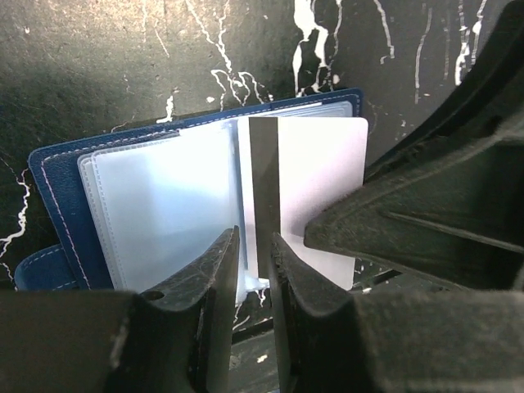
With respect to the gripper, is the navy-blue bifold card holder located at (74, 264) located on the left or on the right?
Left
